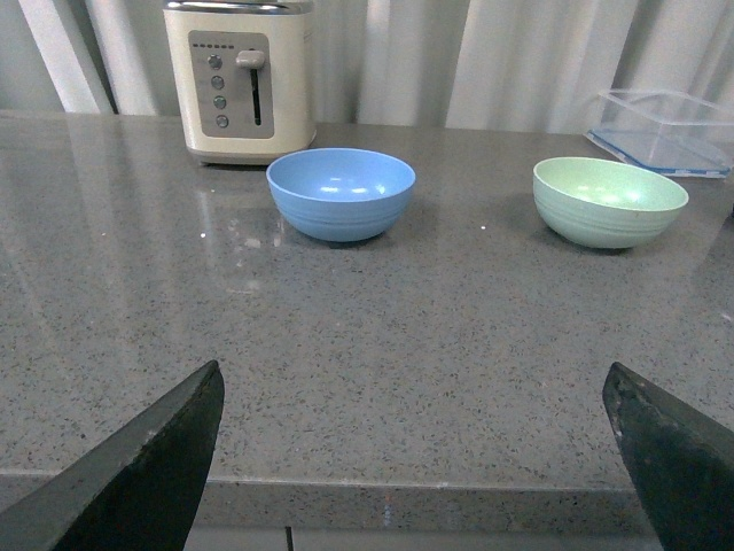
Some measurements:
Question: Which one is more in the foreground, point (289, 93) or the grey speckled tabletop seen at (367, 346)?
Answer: the grey speckled tabletop seen at (367, 346)

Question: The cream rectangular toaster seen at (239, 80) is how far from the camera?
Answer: 501 millimeters

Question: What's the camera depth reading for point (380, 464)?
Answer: 230 millimeters

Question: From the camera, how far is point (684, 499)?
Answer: 78 millimeters

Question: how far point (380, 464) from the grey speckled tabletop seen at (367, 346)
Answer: 89 millimeters

